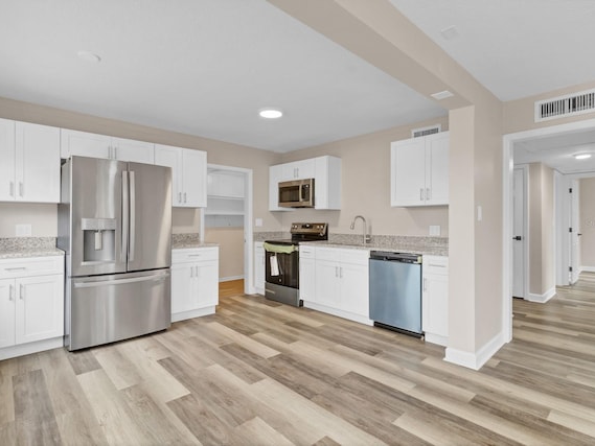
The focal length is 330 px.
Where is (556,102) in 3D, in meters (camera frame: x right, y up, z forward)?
(2.32, 1.08, 3.00)

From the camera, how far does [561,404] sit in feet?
7.39

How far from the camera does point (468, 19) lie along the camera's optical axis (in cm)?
198

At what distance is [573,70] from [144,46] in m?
3.28

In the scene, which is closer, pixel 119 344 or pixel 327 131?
pixel 119 344

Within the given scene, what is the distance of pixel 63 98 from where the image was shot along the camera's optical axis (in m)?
3.26

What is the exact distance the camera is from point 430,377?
262 centimetres

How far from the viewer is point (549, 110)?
9.98ft

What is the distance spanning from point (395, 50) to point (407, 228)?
8.85ft

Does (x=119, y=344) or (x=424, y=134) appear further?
(x=424, y=134)

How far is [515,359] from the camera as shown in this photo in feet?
9.76

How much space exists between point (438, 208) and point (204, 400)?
10.5 feet

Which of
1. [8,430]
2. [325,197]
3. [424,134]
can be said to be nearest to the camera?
[8,430]

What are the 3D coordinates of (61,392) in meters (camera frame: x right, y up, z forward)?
(-1.71, -1.23, 2.35)

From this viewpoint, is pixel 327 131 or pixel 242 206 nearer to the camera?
pixel 327 131

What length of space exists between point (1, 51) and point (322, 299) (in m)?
3.94

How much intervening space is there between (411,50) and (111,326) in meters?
3.50

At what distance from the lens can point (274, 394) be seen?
234 cm

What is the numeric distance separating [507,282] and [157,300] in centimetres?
367

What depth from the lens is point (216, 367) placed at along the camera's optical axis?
2756mm

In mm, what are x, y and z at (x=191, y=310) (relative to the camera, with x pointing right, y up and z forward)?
(-1327, -1101, 4101)

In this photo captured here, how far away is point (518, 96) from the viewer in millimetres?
3177

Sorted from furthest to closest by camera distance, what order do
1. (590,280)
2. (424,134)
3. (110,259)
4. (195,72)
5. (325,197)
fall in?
(590,280), (325,197), (424,134), (110,259), (195,72)
